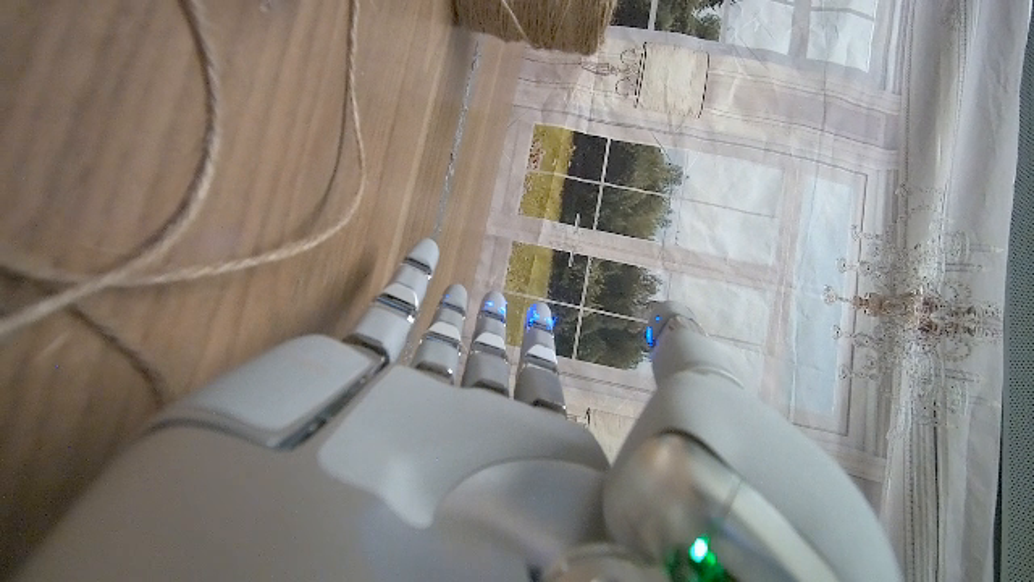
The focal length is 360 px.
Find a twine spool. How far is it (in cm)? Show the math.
Pixel: (561, 23)
Edge pixels: (466, 27), (606, 27)
Span in the image = 606 - 466 = 140 px
Actual span ≈ 9.8 cm
Distance from the camera = focal length * actual span / span in the image = 360 * 9.8 / 140 = 25.2 cm
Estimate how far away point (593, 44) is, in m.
0.248
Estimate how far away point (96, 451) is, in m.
0.080
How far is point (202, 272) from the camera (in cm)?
9.2
